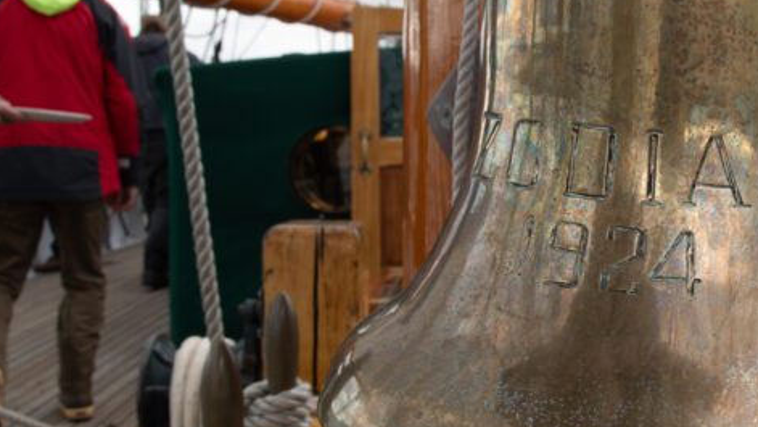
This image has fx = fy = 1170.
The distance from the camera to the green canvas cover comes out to 3.89 m.
